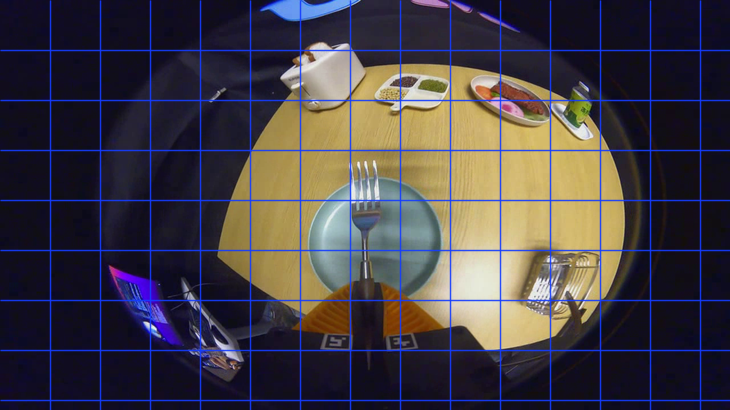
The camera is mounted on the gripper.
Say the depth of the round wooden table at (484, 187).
251 millimetres.
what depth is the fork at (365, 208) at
168 millimetres.
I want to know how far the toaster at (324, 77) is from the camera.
301 millimetres.
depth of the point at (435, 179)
280 millimetres.
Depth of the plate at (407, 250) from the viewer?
259 millimetres.
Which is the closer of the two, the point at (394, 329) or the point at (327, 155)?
The point at (394, 329).
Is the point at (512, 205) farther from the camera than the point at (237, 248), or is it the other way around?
The point at (237, 248).
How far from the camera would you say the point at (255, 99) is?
647 millimetres.
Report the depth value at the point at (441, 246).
228 millimetres.
